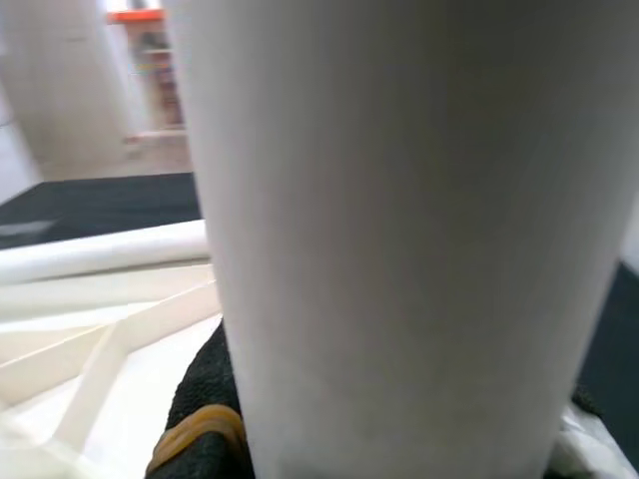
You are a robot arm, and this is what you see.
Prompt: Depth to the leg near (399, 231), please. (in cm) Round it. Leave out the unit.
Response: 5

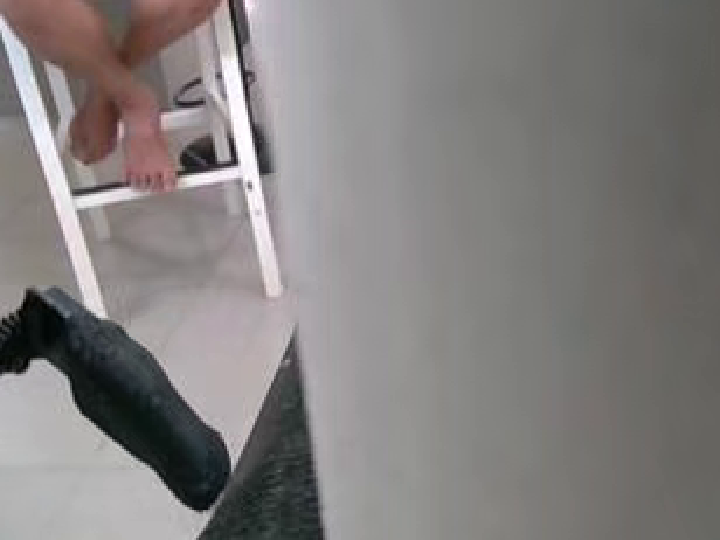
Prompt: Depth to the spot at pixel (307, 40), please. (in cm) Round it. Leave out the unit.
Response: 5

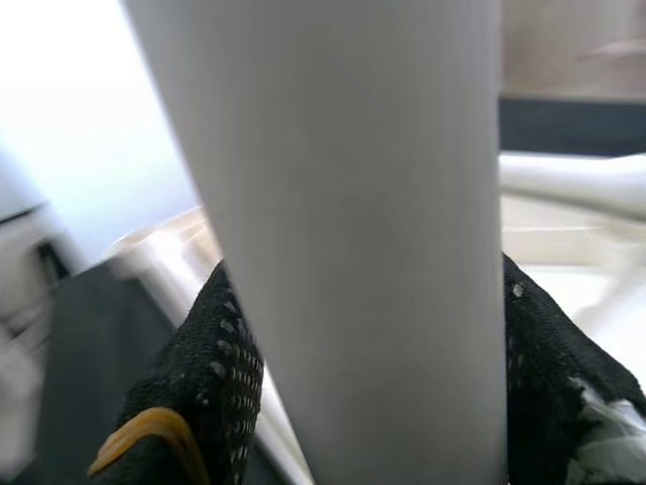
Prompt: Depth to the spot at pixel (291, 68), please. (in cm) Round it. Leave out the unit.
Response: 4

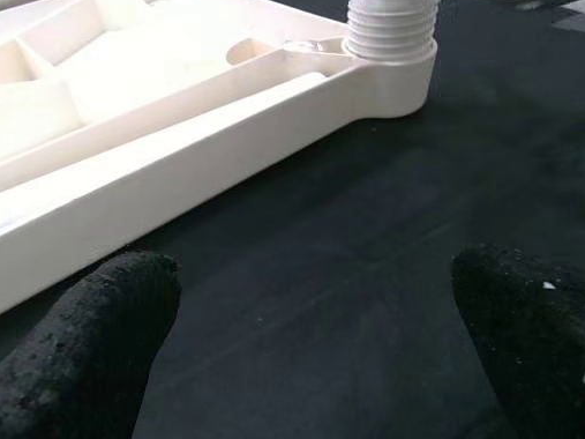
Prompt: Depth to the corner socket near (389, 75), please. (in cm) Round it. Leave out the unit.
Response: 26

